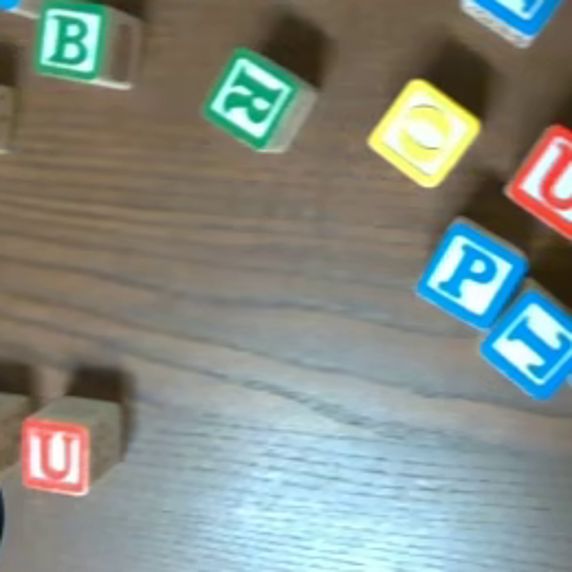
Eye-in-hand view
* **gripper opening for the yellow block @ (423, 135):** 0.031 metres.
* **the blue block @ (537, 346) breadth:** 0.031 metres.
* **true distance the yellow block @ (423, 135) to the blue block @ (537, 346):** 0.086 metres.
